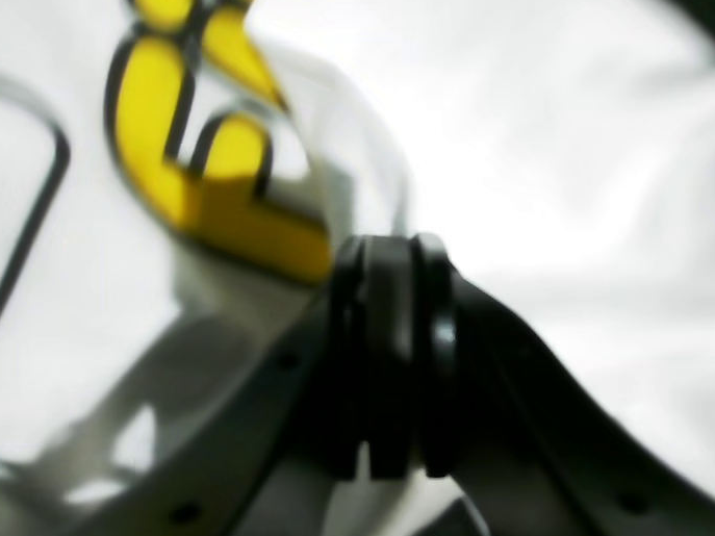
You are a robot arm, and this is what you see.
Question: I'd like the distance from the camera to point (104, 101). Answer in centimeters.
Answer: That's 16.5 centimeters.

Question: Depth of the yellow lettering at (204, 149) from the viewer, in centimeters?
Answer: It's 17.0 centimeters away.

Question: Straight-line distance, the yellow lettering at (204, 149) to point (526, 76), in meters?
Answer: Approximately 0.106 meters.

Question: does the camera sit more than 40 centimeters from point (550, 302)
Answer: no

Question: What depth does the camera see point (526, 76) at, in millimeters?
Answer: Roughly 188 millimeters.

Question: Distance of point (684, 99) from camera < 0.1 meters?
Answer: no

